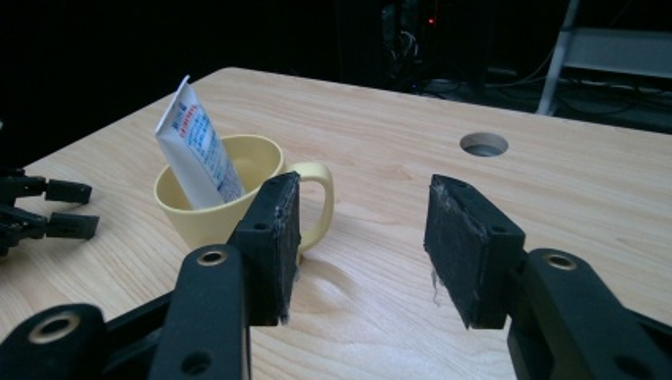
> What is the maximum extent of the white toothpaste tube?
6.0 cm
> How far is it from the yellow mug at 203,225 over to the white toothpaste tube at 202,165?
4.0 cm
